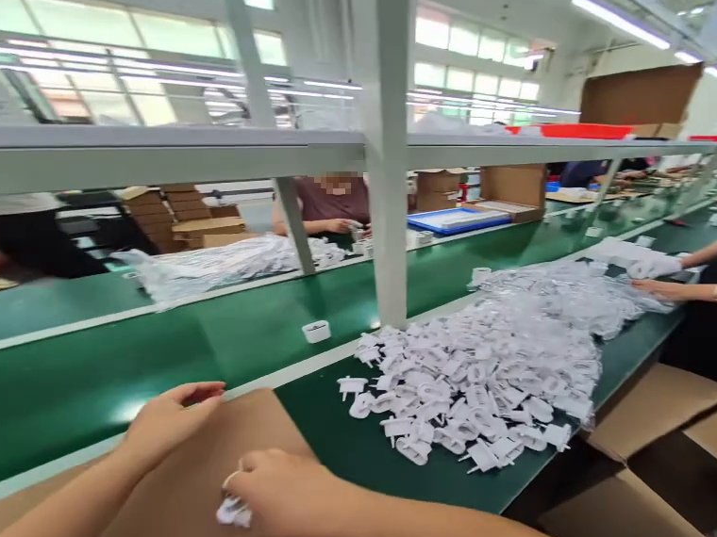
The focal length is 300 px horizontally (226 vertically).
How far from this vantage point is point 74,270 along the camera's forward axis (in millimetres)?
2170

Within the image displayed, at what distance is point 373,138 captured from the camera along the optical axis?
15.02 inches

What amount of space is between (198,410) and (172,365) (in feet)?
0.853

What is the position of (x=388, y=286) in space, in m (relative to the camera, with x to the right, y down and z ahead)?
(0.054, 0.042, 0.509)

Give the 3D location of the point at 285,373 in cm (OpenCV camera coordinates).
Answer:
(-12.3, 24.3, 51.2)

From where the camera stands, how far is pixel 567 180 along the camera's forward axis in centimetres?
239.4

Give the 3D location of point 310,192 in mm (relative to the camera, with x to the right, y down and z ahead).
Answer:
(-174, -386, 1260)

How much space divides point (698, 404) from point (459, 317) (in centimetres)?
53.2

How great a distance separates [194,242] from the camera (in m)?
2.819

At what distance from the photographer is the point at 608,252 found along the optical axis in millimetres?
889

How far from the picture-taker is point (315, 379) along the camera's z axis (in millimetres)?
487

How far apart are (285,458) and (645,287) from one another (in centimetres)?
85.8

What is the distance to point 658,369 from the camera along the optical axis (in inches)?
21.68

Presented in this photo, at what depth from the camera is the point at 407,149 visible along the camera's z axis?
1.313 ft

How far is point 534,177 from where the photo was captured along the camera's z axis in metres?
1.310

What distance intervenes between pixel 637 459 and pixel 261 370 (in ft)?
3.366
